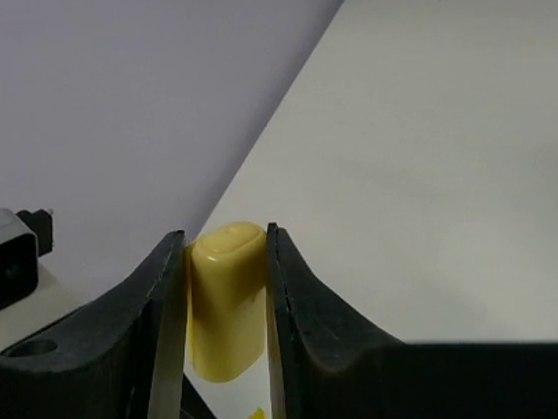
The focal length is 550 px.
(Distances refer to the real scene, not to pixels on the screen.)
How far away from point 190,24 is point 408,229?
0.387m

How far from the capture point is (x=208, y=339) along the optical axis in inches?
5.62

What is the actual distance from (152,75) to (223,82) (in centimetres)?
9.9

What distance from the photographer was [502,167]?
0.443 meters

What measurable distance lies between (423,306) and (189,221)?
40.8 cm

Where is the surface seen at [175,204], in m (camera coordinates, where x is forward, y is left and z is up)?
(0.746, 0.143, 0.007)

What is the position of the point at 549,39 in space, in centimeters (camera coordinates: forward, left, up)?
(46.5, -23.0, 14.5)

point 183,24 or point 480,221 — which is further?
point 183,24

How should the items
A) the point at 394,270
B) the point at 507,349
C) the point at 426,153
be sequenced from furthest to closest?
1. the point at 426,153
2. the point at 394,270
3. the point at 507,349

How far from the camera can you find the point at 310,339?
77 millimetres

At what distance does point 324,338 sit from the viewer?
78 millimetres

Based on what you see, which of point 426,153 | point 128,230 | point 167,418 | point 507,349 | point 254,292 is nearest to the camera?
point 507,349

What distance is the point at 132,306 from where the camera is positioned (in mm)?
91

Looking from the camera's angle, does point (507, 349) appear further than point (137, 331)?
No

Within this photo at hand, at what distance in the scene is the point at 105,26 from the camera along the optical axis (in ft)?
2.050

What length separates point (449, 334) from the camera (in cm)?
41.3

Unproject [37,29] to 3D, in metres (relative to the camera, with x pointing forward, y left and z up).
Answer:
(0.591, 0.274, 0.204)

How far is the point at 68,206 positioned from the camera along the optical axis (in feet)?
2.211

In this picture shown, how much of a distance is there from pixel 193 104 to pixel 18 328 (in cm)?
51.1

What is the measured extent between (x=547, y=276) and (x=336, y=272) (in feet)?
0.629

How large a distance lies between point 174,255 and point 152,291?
0.87 inches

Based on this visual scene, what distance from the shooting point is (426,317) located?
433 millimetres

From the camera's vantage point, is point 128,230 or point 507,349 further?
point 128,230
